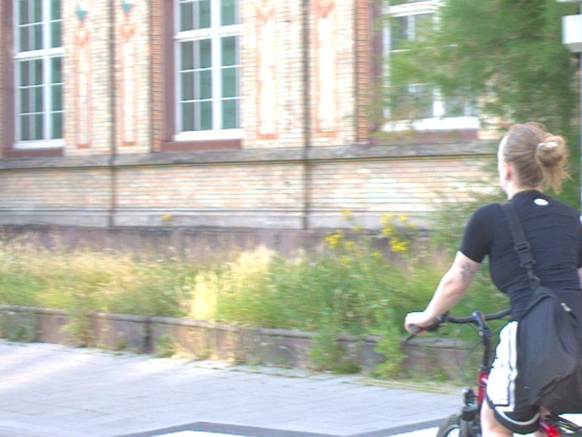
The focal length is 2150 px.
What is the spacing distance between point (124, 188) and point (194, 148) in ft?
5.37

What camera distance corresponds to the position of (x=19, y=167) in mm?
34013

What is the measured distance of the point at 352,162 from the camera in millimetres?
26495

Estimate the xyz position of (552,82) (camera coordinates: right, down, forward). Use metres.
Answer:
(1.88, -0.97, 15.46)

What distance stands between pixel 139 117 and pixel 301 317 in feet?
46.0

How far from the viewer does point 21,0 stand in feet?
113

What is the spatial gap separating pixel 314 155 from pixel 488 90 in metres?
11.4

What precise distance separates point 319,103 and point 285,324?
32.4ft

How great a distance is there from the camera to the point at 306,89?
27269 millimetres

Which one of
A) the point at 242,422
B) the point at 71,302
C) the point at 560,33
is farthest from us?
the point at 71,302

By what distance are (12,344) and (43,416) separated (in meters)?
4.76

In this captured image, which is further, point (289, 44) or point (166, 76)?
point (166, 76)

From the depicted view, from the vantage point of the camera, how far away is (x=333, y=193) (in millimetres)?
26881

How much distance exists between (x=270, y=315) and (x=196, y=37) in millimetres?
13239

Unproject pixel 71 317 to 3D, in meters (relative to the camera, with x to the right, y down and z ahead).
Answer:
(-2.05, 0.92, 20.26)

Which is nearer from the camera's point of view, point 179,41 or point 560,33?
point 560,33

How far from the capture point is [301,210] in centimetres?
2727

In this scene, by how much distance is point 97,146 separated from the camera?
3209 centimetres

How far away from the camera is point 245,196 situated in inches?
1126

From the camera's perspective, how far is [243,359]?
1746 centimetres

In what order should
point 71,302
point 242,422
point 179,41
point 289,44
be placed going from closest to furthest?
point 242,422 → point 71,302 → point 289,44 → point 179,41

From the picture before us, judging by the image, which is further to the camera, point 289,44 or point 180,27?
point 180,27

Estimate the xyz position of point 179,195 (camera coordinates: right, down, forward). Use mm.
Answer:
(-1554, -309, 30055)
